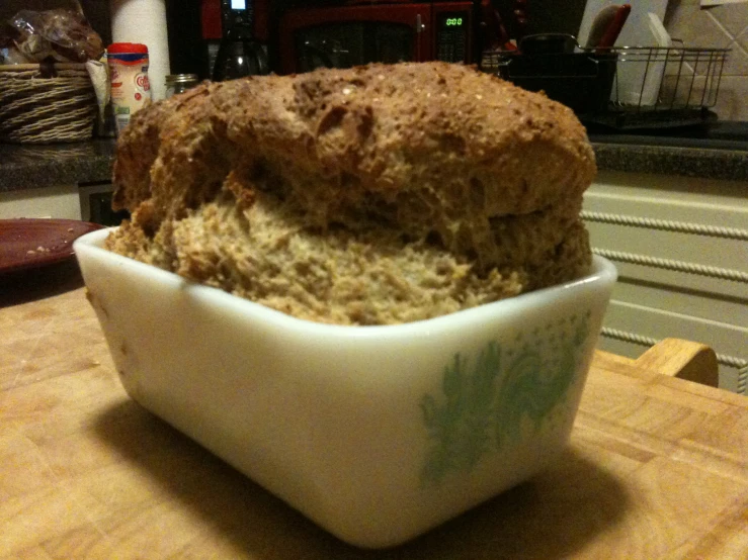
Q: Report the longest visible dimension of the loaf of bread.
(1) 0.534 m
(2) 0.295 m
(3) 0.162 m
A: (3) 0.162 m
